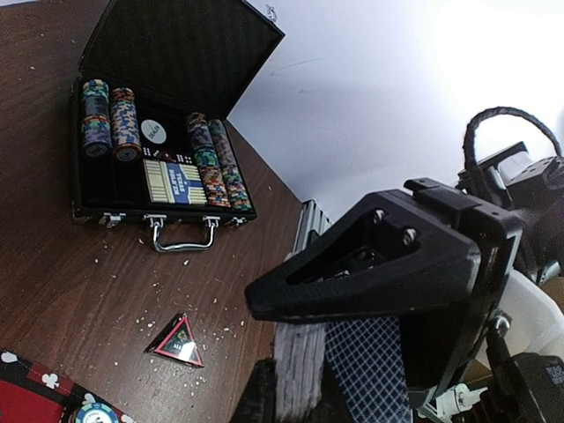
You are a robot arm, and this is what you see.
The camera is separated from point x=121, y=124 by 32.0 cm.
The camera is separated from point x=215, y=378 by 31.8 cm.
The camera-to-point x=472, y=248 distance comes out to 8.4 cm.
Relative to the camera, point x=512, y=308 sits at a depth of 11.2 cm.
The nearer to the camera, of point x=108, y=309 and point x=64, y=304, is point x=64, y=304.
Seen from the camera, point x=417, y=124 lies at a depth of 62.1 cm.
